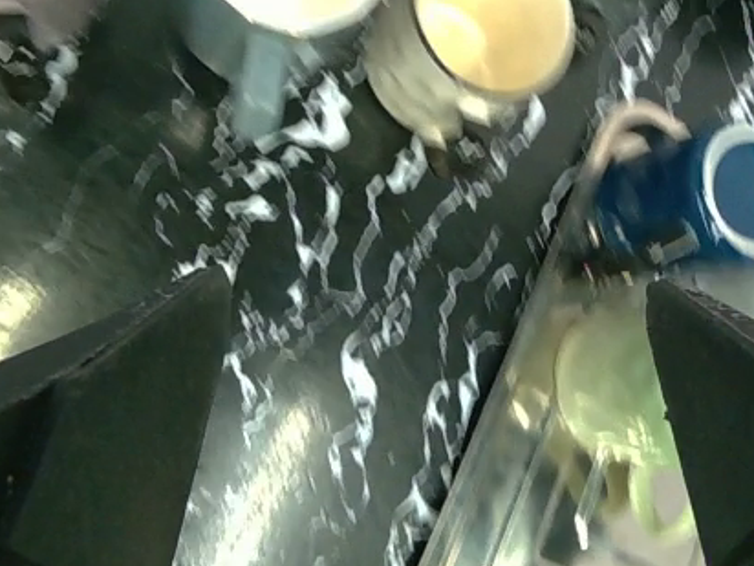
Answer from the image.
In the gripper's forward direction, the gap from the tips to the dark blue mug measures 162 mm.
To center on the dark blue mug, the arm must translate right.
